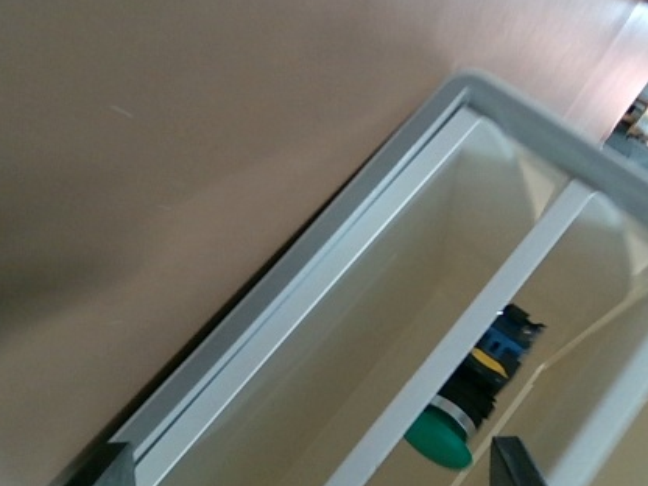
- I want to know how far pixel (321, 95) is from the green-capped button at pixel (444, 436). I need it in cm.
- 16.0 cm
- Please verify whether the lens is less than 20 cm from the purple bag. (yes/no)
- no purple bag visible
